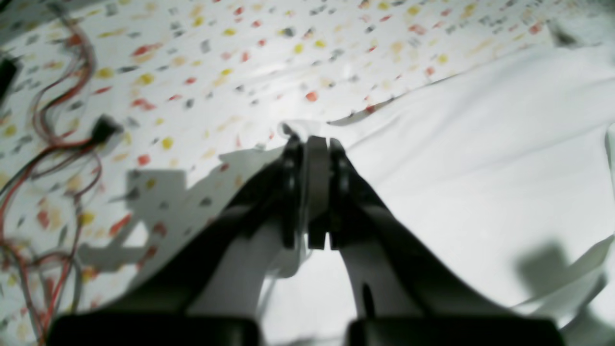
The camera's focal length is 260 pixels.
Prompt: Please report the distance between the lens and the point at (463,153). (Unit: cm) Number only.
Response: 27.0

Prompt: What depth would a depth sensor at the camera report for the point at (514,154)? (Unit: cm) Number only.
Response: 27.5

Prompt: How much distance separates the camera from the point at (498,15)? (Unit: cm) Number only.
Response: 32.5

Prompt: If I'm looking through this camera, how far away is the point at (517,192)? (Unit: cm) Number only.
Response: 26.4

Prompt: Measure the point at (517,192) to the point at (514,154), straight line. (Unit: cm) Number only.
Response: 4.1

